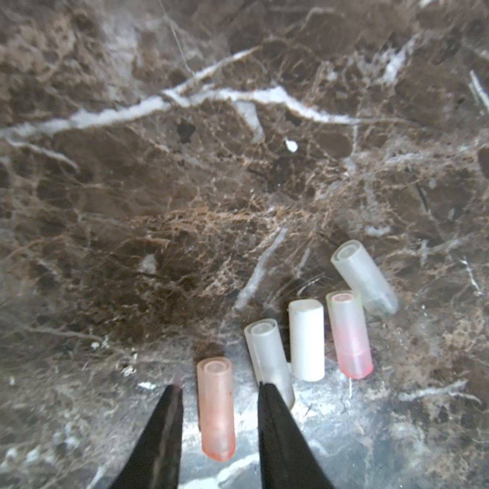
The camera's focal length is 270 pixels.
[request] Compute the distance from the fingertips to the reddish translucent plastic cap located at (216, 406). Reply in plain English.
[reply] Distance from the fingertips to the reddish translucent plastic cap located at (216, 406): 21 mm.
